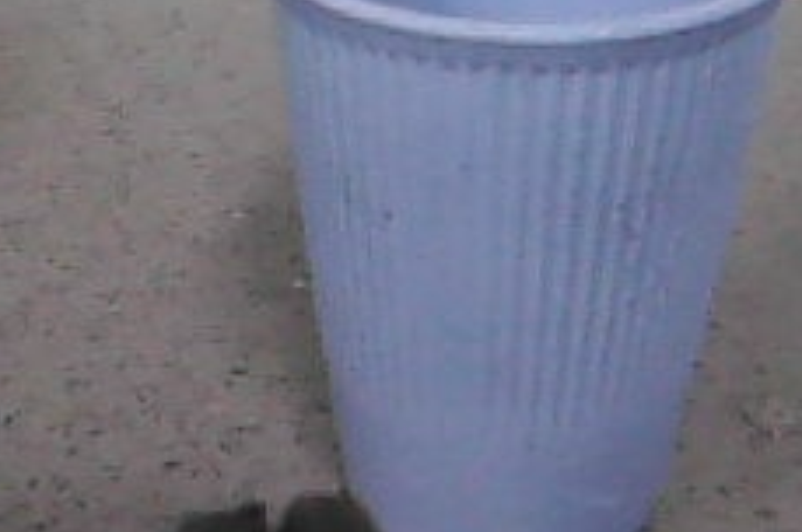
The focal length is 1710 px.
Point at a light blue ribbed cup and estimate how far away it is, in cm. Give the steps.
Pixel: (492, 204)
Edge pixels: (309, 240), (745, 171)
Size in pixels = sqrt((745 - 309)^2 + (240 - 171)^2) = 441 px
Actual size ≈ 6.8 cm
Depth = focal length * actual size / size in pixels = 1710 * 6.8 / 441 = 26.4 cm
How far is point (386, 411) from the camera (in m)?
0.279
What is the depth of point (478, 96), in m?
0.235
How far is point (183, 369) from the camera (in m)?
0.348
